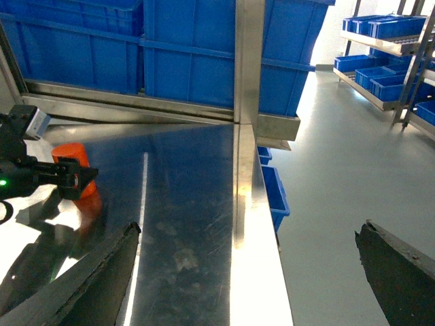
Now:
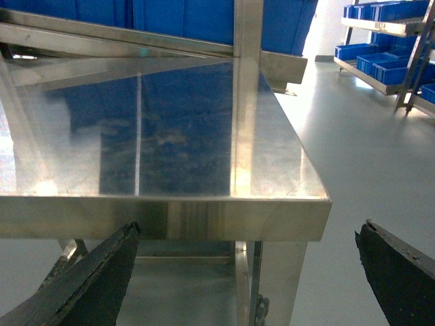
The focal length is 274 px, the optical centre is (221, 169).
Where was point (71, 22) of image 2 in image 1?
[90, 91]
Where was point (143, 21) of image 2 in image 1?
[154, 88]
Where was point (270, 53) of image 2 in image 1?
[267, 116]
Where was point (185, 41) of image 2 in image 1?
[191, 107]
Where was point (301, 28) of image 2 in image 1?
[294, 94]
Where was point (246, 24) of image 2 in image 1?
[245, 97]
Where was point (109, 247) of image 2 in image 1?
on the gripper
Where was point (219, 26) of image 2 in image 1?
[221, 92]
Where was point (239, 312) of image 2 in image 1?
out of view
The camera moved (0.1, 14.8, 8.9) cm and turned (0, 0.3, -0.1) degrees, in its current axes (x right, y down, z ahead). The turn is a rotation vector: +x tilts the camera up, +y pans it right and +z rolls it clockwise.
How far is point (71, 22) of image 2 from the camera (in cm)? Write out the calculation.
Same point in image 1: (90, 91)
Lens distortion: small
Corrected for the turn = (90, 91) rotated by (0, -0.3, 0.1) degrees = (88, 91)
Parallax in y = 91 − 22 = 69 px
Pixels from centre = 91 − 169 = -78 px
Depth = (focal length × move down − pixels from centre × move ahead) ÷ parallax = (274 × 14.8 − (-78) × 8.9) ÷ 69 = (4055.2 − (-694.2)) ÷ 69 = 4749.4 ÷ 69 = 68.8 cm
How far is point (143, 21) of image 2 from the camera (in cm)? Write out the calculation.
Same point in image 1: (154, 88)
Lens distortion: small
Corrected for the turn = (154, 88) rotated by (0, -0.3, 0.1) degrees = (153, 88)
Parallax in y = 88 − 21 = 67 px
Pixels from centre = 88 − 169 = -81 px
Depth = (focal length × move down − pixels from centre × move ahead) ÷ parallax = (274 × 14.8 − (-81) × 8.9) ÷ 67 = (4055.2 − (-720.9)) ÷ 67 = 4776.1 ÷ 67 = 71.3 cm
